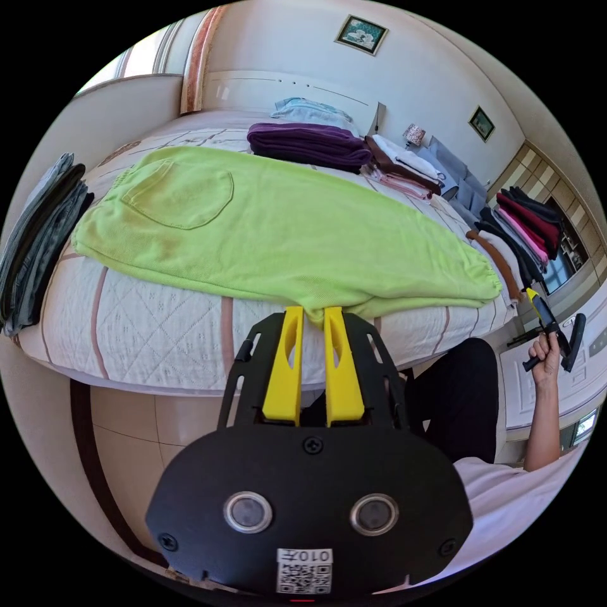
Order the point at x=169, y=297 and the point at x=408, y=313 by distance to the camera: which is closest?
point at x=169, y=297
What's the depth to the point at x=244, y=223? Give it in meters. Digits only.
0.226
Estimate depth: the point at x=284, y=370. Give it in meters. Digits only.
0.078
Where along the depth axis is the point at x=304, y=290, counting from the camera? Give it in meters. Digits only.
0.211
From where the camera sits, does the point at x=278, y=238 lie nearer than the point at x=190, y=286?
no
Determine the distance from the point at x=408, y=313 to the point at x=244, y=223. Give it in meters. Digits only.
0.293
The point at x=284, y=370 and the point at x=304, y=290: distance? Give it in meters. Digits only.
0.142
